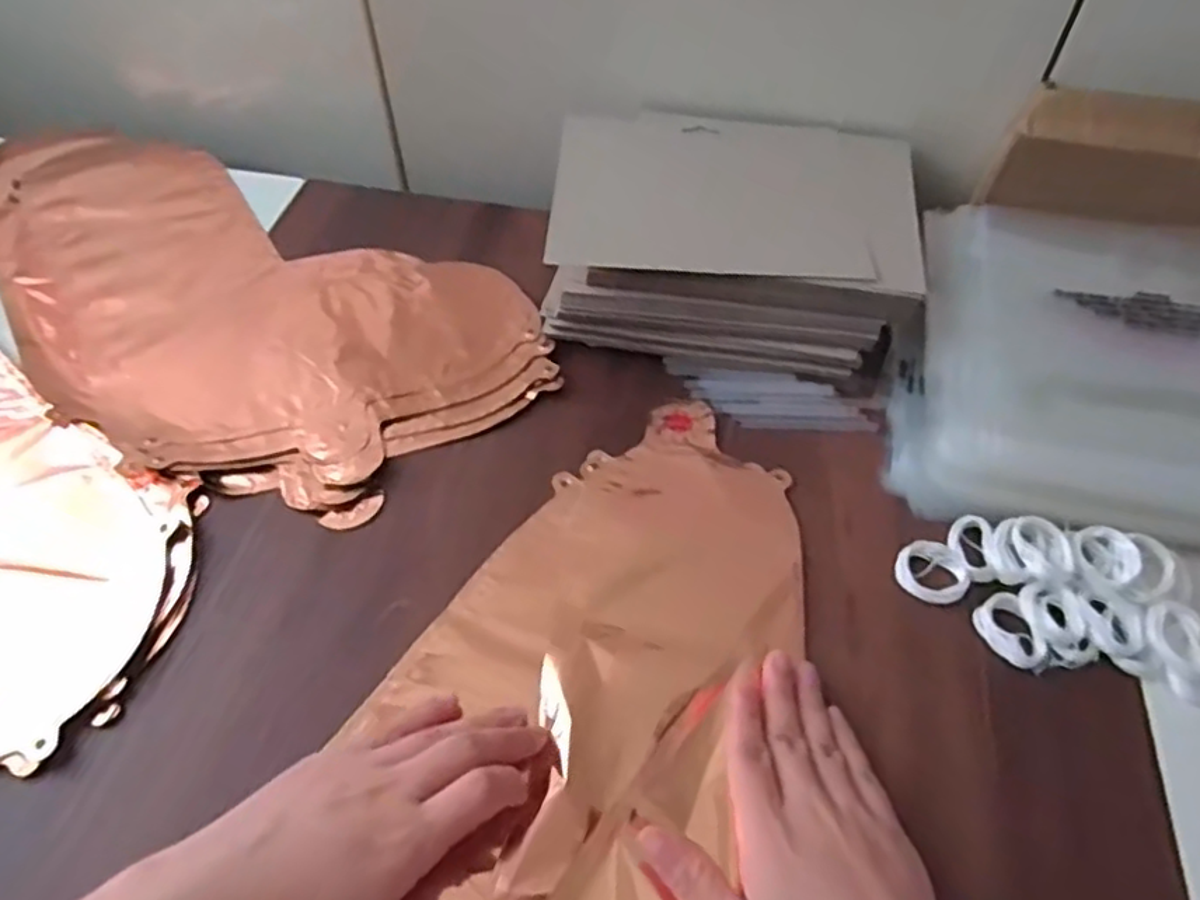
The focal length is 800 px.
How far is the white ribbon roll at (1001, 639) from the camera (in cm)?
39.4
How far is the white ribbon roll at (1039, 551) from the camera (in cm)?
41.6
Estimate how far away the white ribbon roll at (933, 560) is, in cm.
41.4
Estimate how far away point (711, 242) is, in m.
0.501
